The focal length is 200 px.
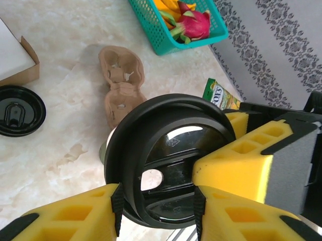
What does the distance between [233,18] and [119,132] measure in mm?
764

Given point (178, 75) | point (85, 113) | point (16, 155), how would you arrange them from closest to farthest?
point (16, 155) < point (85, 113) < point (178, 75)

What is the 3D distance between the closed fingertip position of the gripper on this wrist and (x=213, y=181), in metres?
0.03

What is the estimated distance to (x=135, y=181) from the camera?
0.10 meters

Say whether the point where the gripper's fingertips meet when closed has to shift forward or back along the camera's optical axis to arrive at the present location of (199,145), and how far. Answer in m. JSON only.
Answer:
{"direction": "forward", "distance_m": 0.020}

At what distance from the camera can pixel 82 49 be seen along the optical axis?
1.533 ft

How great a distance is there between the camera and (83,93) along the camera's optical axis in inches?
17.35

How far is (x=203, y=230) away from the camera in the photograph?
0.08 m

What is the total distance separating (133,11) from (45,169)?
492 mm

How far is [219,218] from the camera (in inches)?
2.47

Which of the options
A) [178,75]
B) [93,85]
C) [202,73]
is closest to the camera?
[93,85]

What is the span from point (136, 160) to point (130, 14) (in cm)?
58.5

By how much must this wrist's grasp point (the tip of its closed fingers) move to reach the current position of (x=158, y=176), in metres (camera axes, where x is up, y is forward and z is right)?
(0.003, 0.019, 0.000)

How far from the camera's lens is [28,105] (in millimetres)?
362

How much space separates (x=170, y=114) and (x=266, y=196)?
0.215ft

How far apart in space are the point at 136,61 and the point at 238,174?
17.03 inches

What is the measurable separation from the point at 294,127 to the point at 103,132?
0.39 m

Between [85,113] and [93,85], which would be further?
[93,85]

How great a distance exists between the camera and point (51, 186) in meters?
0.36

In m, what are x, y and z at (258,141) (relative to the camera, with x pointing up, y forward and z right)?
(-0.011, 0.111, 0.057)

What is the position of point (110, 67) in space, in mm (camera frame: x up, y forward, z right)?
(135, 487, -116)

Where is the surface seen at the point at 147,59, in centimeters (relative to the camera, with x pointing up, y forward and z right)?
(17.8, 56.1, -3.0)

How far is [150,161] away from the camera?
10.5 cm

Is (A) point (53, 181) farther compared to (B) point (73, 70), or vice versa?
(B) point (73, 70)

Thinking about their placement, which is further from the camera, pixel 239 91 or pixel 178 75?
pixel 239 91

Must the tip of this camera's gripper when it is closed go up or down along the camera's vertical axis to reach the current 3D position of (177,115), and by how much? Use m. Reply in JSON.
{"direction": "up", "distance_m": 0.038}

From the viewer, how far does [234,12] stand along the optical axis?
0.69 metres
